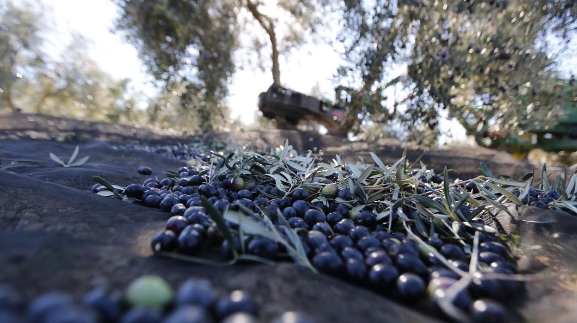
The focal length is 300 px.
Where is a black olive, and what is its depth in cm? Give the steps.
Position in the image: (195, 293)
Opposite edges: (176, 293), (216, 293)
Apparent size = 216 - 176 = 40 px
Physical size ≈ 1.8 cm
Distance = focal length · physical size / apparent size = 300 · 1.8 / 40 = 13.5 cm
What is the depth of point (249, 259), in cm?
17.3
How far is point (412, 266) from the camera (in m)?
0.178
